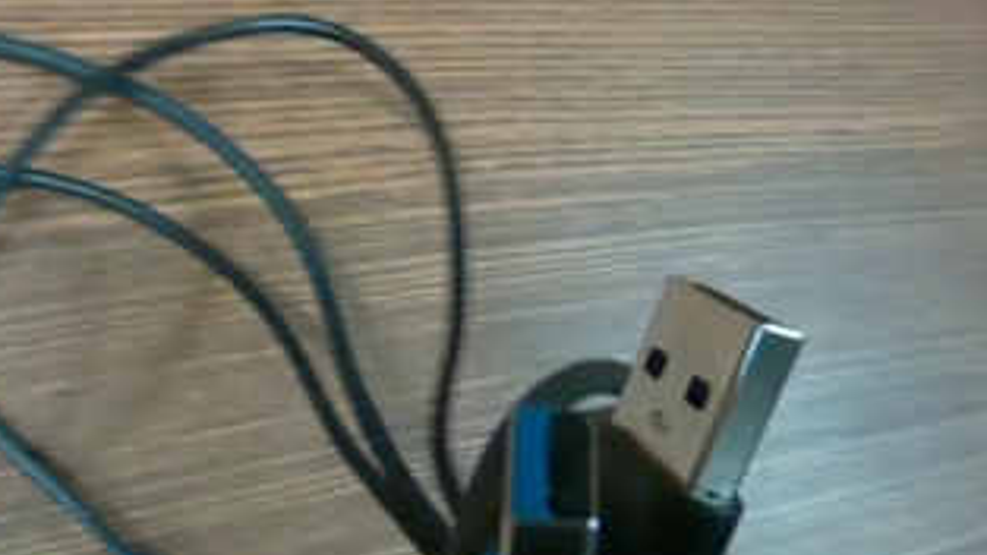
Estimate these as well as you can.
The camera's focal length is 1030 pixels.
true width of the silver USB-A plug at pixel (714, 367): 0.019 metres
